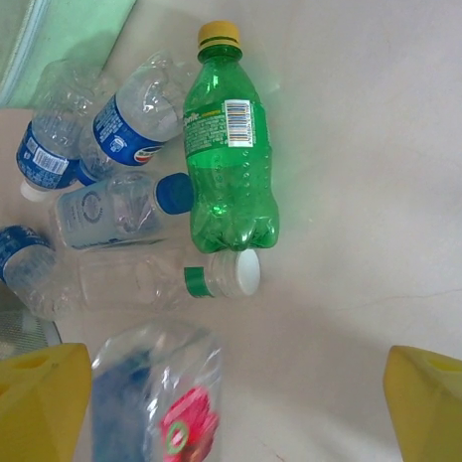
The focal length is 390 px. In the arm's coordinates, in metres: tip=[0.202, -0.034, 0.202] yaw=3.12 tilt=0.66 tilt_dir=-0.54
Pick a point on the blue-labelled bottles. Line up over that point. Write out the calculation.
Blue-labelled bottles: pixel (120, 134)
Going straight down, the gripper lands at: (404, 237)
Offset right in the image ≈ -0.203 m
Offset up in the image ≈ 0.068 m
Image right, in the arm's axes = (cos(yaw), sin(yaw)) = (cos(3.12), sin(3.12)) = (-1.000, 0.022)
Image up, in the arm's axes = (-sin(yaw), cos(yaw)) = (-0.022, -1.000)
Move = offset right × image right + offset up × image up = -0.203 × (-1.000, 0.022) + 0.068 × (-0.022, -1.000) = (0.202, -0.072) m
Target = tip + move = (0.202, -0.034) + (0.202, -0.072) = (0.404, -0.106) m
Length of the move = √(0.202² + (-0.072)²) = 0.214 m
Lined up to begin with (within 0.02 m)? 0.214 ≥ 0.02, so no
